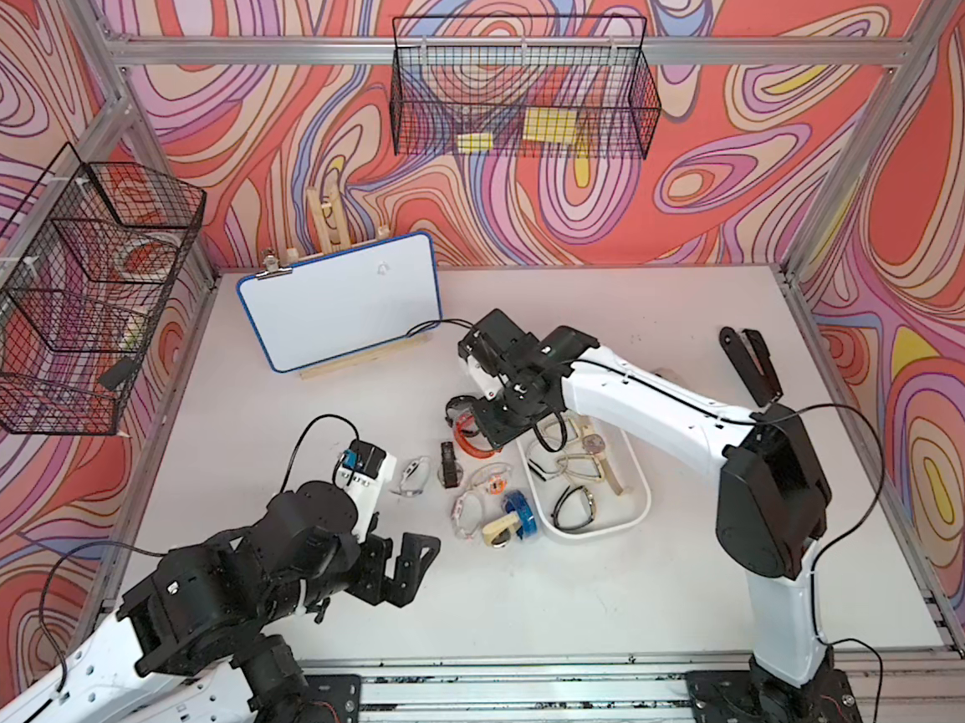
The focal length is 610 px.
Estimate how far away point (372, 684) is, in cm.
78.0
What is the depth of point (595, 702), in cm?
76.4
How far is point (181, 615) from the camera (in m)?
0.455
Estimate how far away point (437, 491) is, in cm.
93.4
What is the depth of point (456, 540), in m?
0.887
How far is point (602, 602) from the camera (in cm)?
83.4
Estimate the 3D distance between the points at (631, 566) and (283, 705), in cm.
48.2
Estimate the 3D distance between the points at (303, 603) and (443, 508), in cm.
39.8
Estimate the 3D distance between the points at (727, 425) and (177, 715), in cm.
58.0
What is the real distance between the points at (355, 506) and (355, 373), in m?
0.555
